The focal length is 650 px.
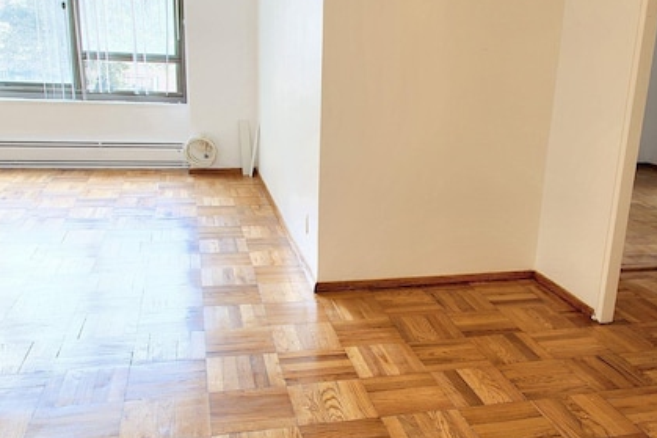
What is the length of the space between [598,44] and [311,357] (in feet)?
6.31

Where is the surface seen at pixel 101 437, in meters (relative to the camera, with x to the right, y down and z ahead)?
(-0.70, 0.68, 2.05)

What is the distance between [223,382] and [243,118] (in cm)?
415

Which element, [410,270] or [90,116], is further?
[90,116]

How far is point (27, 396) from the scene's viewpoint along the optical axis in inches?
90.4

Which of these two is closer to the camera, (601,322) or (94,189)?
(601,322)

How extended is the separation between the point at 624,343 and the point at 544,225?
2.82ft

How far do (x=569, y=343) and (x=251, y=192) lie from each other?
10.9ft

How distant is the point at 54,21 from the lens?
5.85 meters

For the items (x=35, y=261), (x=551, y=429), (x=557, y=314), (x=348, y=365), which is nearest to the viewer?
(x=551, y=429)

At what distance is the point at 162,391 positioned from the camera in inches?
91.8

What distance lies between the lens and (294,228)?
403cm

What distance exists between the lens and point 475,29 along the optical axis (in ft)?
10.4

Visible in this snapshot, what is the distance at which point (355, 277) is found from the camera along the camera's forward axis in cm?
334

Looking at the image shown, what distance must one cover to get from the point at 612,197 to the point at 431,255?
3.14 feet

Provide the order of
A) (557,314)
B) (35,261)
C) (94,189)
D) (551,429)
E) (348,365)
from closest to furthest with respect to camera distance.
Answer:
1. (551,429)
2. (348,365)
3. (557,314)
4. (35,261)
5. (94,189)

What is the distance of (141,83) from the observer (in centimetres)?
619

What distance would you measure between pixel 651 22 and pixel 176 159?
15.1 feet

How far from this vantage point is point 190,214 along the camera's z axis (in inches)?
187

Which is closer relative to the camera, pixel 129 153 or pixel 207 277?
pixel 207 277

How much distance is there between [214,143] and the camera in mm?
6215

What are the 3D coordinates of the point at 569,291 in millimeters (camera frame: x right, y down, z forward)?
(1224, 365, 3213)

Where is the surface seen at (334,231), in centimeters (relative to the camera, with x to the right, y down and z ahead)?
(3, 6, 326)
